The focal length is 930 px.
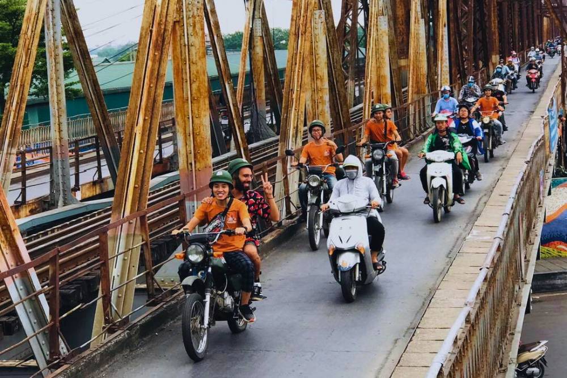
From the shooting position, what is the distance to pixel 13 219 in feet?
23.9

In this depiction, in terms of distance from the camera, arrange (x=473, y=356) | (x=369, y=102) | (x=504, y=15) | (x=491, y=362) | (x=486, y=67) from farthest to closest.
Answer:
1. (x=504, y=15)
2. (x=486, y=67)
3. (x=369, y=102)
4. (x=491, y=362)
5. (x=473, y=356)

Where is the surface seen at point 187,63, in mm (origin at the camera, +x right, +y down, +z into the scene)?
(-1030, -1357, 9992)

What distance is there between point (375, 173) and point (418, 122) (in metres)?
10.9

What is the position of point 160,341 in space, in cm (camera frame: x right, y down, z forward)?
(-110, 137, 831)

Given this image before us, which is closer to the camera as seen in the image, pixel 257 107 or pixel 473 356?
pixel 473 356

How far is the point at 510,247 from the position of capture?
9773 mm

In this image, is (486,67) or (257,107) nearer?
(257,107)

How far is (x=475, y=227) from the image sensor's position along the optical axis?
1217 centimetres

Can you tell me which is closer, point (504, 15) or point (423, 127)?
point (423, 127)

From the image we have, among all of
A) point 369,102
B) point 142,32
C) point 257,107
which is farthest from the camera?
point 257,107

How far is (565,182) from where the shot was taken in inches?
1067

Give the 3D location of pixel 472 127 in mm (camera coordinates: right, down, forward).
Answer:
(3366, -1090, 16500)

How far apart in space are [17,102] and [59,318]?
3554 millimetres

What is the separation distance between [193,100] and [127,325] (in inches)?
113

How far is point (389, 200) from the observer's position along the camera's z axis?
49.2 feet

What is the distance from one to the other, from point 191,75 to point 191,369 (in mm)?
3720

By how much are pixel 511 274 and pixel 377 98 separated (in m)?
11.3

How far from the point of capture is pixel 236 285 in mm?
8008

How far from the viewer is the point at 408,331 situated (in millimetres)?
8336

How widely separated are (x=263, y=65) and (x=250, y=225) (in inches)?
603

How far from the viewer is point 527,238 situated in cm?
1291

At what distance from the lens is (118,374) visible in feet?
24.6
